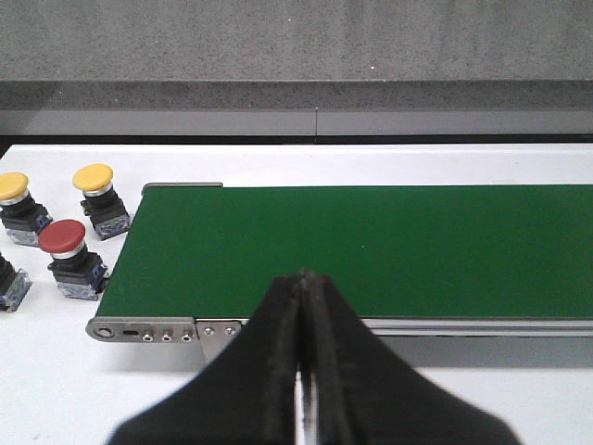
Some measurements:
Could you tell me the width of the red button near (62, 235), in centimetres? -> 3.7 centimetres
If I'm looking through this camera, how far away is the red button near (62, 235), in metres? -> 0.391 metres
